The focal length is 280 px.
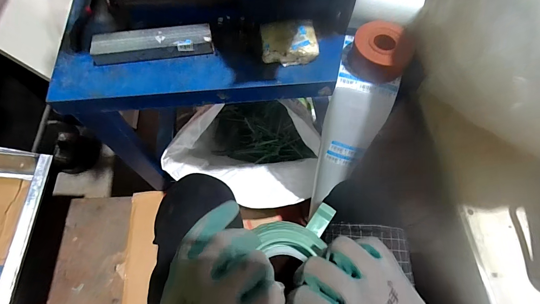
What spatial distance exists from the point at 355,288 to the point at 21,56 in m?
1.116

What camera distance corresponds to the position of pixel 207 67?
49.8 centimetres

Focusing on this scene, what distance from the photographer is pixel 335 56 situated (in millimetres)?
512

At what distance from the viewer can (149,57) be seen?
494 millimetres

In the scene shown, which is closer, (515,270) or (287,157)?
(515,270)

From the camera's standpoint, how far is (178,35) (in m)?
0.489

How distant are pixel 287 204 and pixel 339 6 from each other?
469 mm

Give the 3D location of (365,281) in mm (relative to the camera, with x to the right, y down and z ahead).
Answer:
(74, 100, 218)

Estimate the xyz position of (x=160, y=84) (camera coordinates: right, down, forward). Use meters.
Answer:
(-0.186, -0.115, 0.477)

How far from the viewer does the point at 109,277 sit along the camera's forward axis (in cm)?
83.1

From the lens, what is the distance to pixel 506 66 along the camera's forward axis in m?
0.343

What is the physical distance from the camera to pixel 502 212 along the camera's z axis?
1.531 feet

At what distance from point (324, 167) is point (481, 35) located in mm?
345

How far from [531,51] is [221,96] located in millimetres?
415

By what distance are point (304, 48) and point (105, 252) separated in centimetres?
82.4

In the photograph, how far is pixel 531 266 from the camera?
435mm

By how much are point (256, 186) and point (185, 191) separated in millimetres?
374

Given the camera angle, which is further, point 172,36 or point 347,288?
point 172,36

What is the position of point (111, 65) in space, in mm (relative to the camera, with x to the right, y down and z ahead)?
(-277, -151, 492)

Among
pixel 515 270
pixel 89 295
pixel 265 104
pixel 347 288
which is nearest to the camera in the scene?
pixel 347 288

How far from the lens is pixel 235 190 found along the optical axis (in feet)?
2.559

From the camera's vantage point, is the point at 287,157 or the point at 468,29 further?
the point at 287,157

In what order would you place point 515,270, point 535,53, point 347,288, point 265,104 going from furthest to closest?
point 265,104, point 515,270, point 535,53, point 347,288
